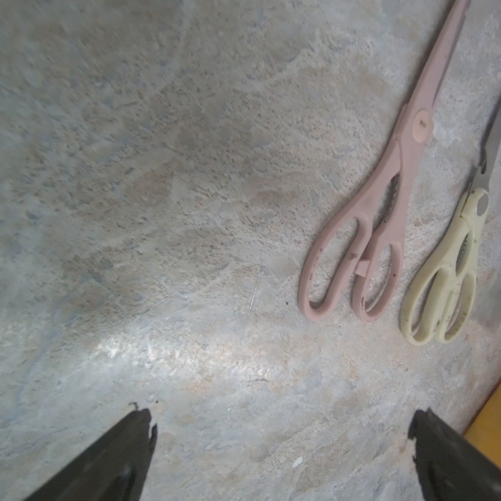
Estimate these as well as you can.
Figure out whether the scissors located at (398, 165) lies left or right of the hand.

Right

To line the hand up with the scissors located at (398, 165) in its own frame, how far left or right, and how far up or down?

6.7 cm to the right, 6.1 cm up

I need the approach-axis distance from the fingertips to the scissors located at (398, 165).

Roughly 10.8 cm

